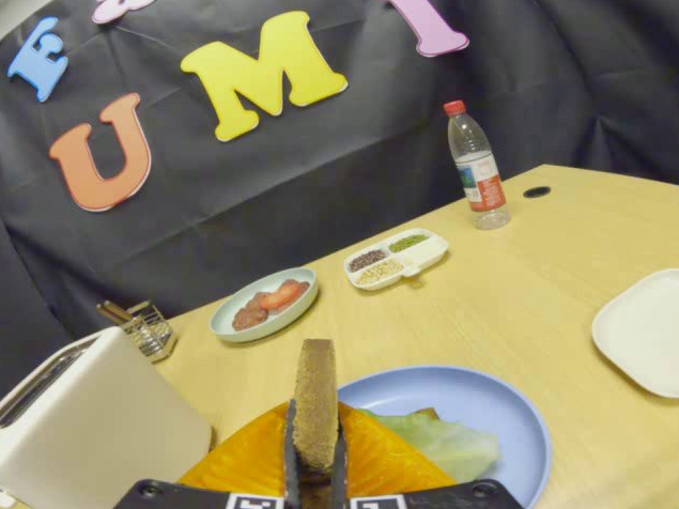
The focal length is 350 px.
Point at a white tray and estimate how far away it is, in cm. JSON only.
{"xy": [426, 252], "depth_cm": 54.0}
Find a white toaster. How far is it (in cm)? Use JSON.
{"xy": [92, 429], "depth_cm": 15.0}
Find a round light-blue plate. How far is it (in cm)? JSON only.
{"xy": [473, 399], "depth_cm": 22.7}
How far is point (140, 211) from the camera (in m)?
0.81
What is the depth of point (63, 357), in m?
0.23
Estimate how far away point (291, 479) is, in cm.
7.9
